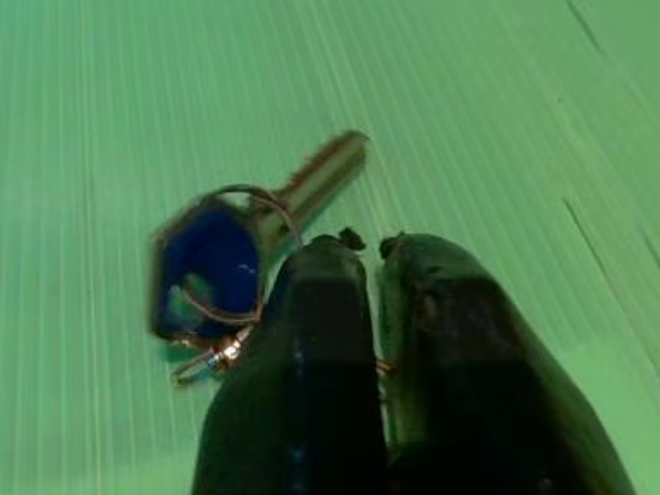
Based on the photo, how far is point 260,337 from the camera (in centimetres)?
7.6

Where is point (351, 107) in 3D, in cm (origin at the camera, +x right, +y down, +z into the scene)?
(0.5, -3.2, 15.6)

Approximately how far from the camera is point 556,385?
69 mm

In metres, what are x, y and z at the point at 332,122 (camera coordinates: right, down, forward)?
(0.001, -0.028, 0.153)

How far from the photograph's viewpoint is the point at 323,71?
16.3 cm

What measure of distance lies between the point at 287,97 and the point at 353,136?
23 mm

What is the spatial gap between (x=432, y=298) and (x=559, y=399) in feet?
0.055

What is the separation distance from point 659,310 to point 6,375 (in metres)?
0.118

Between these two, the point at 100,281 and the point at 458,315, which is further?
the point at 100,281

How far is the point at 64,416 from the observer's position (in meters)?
0.119

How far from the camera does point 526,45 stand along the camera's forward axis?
16.9 cm

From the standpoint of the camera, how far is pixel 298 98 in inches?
6.23

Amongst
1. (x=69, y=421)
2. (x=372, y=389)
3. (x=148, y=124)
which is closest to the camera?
(x=372, y=389)

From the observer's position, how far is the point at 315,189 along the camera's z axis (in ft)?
0.434

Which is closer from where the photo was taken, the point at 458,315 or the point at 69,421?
the point at 458,315

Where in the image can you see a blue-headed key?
[207,265]

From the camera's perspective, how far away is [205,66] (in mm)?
167
